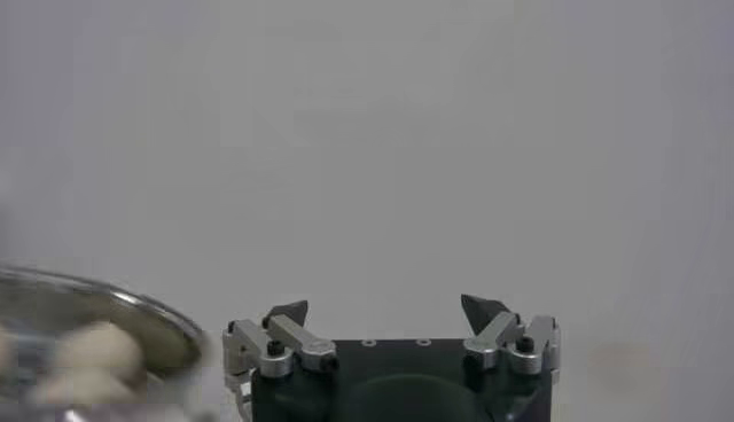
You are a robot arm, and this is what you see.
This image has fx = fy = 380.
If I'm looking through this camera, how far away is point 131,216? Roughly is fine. 66 centimeters
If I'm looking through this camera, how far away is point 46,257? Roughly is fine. 68 centimeters
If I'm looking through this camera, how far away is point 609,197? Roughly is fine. 51 centimeters
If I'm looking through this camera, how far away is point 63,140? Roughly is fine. 73 centimeters
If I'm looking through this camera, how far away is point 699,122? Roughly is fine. 50 centimeters
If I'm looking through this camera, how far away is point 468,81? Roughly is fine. 56 centimeters
